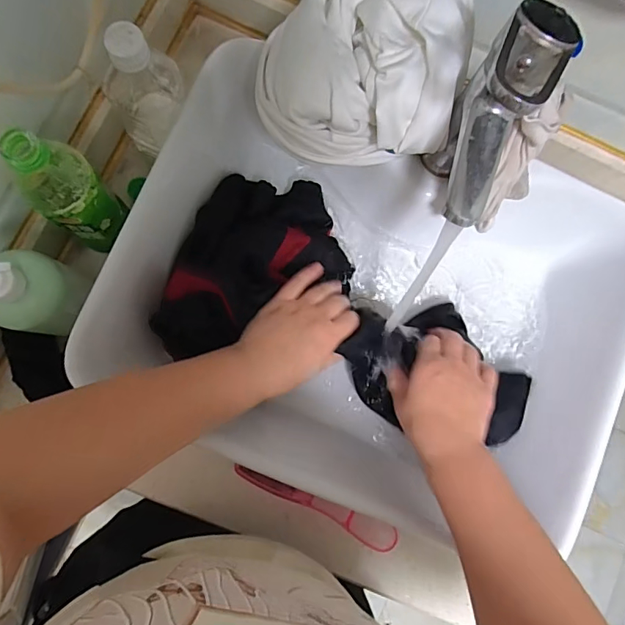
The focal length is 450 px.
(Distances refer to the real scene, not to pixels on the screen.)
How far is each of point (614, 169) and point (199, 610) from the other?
2.024 feet

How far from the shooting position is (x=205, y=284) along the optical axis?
39.9 cm

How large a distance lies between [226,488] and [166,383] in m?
0.216

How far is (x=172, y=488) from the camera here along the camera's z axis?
48.5cm

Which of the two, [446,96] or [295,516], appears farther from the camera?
[295,516]

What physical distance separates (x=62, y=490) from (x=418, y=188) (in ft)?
1.228

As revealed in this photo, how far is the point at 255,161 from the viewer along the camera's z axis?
1.663ft

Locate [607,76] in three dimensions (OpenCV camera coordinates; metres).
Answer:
(0.289, -0.232, 0.447)

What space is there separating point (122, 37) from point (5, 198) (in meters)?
0.186

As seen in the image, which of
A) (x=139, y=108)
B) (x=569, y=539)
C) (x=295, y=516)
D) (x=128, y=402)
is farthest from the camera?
(x=295, y=516)

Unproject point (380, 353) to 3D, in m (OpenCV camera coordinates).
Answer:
(0.067, 0.041, 0.447)

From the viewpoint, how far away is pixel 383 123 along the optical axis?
1.178 ft

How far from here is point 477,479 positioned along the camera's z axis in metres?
0.358

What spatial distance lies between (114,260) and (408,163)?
0.929 feet

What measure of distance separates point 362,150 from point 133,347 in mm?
276

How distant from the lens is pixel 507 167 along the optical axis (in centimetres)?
37.0

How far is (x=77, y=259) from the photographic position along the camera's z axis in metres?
0.513

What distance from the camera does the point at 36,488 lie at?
25.1 cm

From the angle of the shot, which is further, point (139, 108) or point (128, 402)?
point (139, 108)

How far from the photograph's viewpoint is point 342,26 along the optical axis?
36.4 centimetres

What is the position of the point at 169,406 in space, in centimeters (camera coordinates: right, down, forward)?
(-10.5, 6.9, 33.1)

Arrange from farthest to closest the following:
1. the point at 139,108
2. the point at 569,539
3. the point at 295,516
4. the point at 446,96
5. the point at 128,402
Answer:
1. the point at 295,516
2. the point at 139,108
3. the point at 569,539
4. the point at 446,96
5. the point at 128,402

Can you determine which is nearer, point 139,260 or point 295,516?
point 139,260
